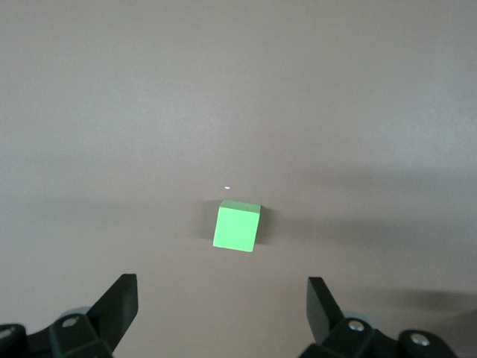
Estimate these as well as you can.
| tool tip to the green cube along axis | 254 millimetres |
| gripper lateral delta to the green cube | Right: 5 millimetres |
